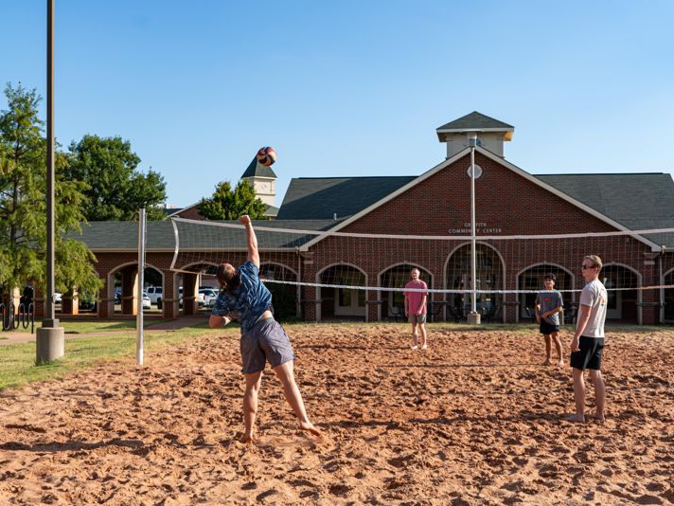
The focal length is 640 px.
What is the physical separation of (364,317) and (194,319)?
23.1 ft

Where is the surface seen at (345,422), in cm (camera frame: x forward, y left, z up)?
(674, -10, -179)

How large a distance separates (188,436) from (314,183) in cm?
2993

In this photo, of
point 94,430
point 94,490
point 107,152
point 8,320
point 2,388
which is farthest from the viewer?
point 107,152

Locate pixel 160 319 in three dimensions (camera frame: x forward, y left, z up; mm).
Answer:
(26415, 7350, -2779)

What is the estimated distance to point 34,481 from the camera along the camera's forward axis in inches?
191

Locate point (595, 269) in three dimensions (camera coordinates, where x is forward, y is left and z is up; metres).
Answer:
(6.79, -2.76, -0.18)

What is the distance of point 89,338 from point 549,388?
12.3 metres

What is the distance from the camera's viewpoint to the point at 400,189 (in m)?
23.7

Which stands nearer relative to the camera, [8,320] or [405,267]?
[8,320]

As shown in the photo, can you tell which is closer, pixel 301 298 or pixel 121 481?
pixel 121 481

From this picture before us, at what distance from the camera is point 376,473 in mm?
5077

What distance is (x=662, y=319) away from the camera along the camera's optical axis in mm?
22398

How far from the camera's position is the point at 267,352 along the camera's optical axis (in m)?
5.80

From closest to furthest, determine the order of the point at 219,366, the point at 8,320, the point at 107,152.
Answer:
the point at 219,366
the point at 8,320
the point at 107,152

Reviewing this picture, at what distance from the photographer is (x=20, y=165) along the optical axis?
2066cm

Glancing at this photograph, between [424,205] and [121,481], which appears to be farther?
[424,205]

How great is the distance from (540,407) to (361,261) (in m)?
16.5

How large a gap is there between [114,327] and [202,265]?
671 cm

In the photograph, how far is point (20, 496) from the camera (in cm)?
452

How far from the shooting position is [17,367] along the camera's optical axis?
1074 centimetres

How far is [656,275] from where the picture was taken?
22.5 meters

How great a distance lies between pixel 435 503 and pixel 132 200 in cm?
5222
